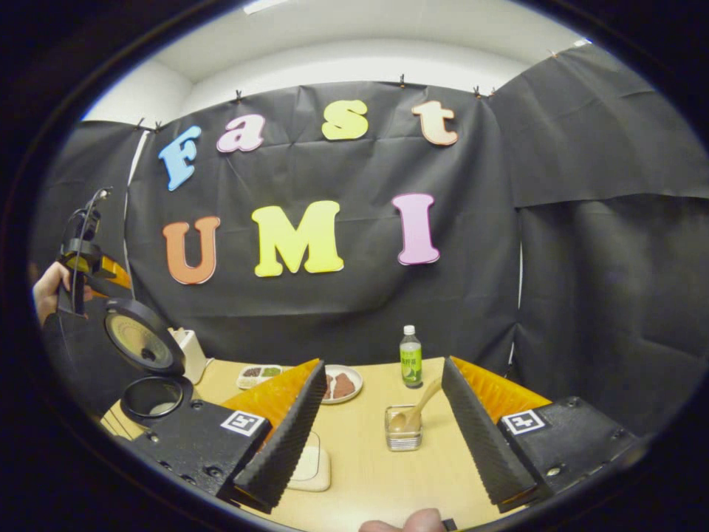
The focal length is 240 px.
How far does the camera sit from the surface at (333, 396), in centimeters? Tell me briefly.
Seen from the camera, the surface at (333, 396) lies at a depth of 59.8 cm.
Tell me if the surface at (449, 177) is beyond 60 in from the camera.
no
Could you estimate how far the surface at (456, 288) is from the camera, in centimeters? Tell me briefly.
The surface at (456, 288) has a depth from the camera of 93.0 cm.
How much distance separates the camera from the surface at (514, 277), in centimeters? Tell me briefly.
The surface at (514, 277) has a depth from the camera of 88.4 cm.
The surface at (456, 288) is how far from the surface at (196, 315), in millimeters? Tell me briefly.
A string stretched from the surface at (196, 315) to the surface at (456, 288) would measure 1153 mm.
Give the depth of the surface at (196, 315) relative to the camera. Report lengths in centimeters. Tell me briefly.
In this image, the depth of the surface at (196, 315) is roughly 86.8 cm.
